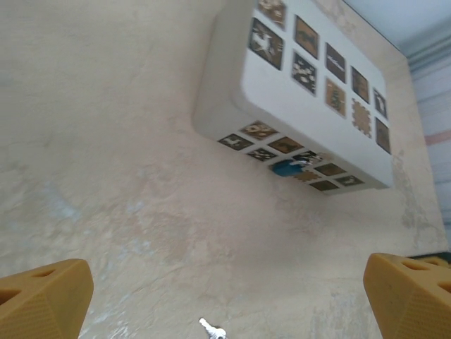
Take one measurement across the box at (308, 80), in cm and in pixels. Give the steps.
Physical span ≈ 19.6 cm
Edges: (286, 175), (325, 14)
Span in pixels = √((325 - 286)² + (175 - 14)²) = 166 px
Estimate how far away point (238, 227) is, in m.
0.285
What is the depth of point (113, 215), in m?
0.216
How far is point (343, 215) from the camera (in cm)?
40.2
